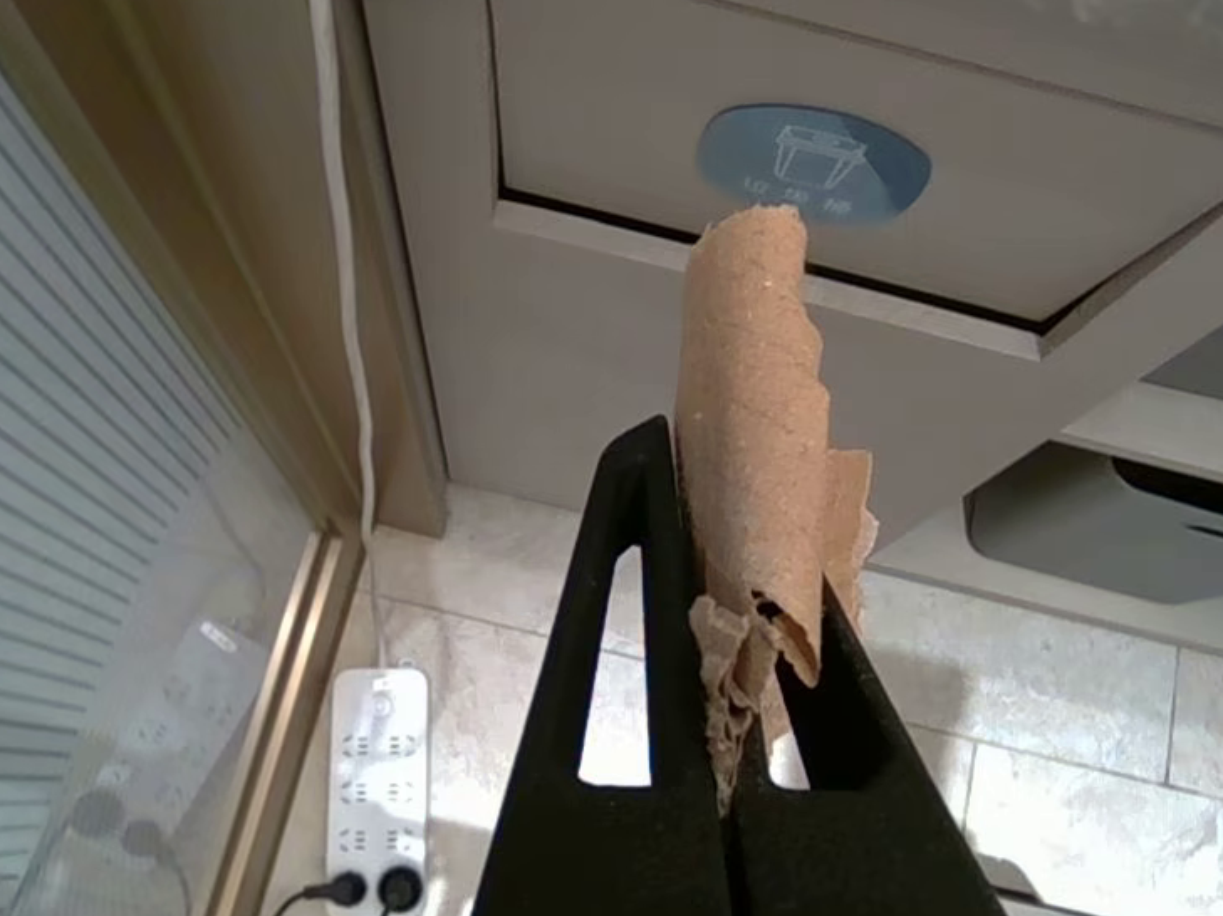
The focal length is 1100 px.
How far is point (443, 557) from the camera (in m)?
1.12
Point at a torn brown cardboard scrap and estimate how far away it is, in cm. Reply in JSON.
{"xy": [755, 440], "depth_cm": 8.4}
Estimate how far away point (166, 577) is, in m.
0.64
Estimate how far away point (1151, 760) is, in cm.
110.8
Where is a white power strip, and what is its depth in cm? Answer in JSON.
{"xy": [378, 769], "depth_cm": 103.8}
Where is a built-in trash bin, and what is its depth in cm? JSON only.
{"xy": [854, 205], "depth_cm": 51.3}
